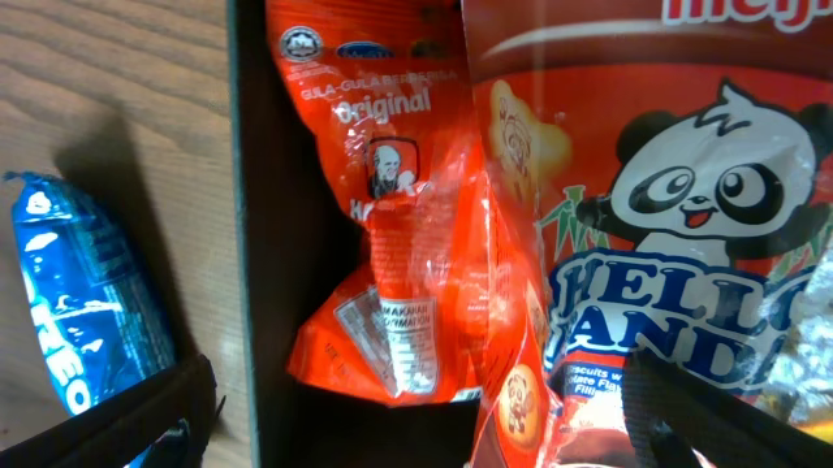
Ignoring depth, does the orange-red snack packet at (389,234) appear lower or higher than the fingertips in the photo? higher
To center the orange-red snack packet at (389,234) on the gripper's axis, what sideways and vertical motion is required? left 0.006m and up 0.021m
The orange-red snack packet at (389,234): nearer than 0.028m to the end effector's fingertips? no
